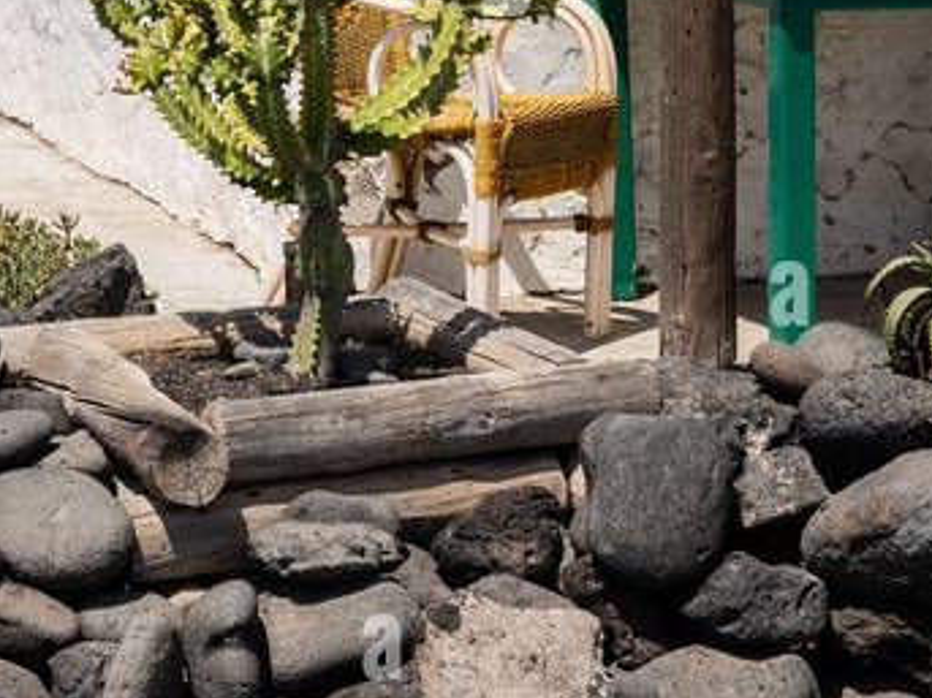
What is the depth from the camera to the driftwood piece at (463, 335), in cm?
532.0
